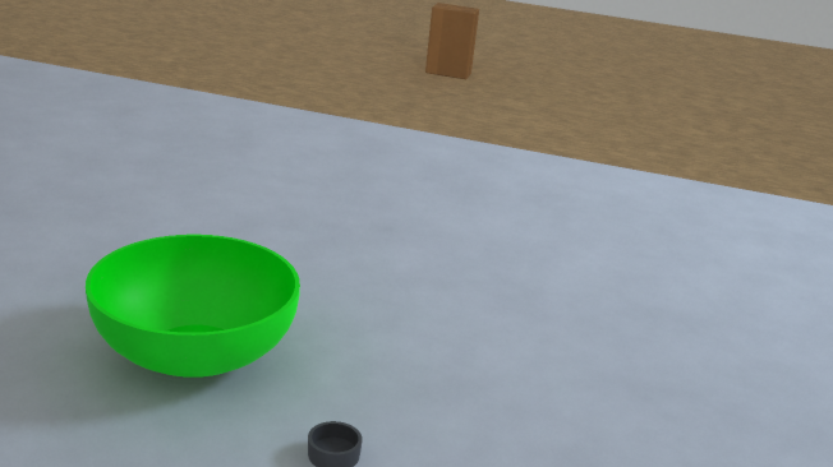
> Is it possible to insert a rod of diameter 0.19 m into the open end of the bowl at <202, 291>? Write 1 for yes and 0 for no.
0
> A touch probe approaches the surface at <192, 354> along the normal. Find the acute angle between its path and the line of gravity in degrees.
80 degrees
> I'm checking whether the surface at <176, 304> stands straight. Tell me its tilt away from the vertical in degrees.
52 degrees
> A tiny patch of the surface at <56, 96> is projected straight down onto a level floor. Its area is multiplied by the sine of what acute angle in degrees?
90 degrees
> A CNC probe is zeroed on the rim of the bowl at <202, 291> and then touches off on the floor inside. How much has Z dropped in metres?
0.05 m
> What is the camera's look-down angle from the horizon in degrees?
25 degrees
